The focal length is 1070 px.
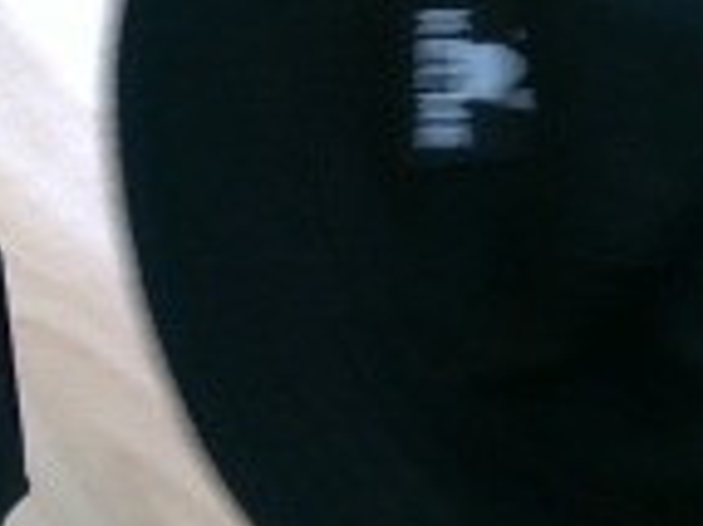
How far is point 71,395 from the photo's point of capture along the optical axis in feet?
0.771

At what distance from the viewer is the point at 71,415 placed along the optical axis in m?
0.234

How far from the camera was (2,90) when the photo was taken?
24.9cm

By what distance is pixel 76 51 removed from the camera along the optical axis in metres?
0.251

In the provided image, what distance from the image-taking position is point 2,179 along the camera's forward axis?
0.245 m

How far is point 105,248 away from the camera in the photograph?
24.2cm

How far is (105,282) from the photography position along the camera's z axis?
0.240 metres
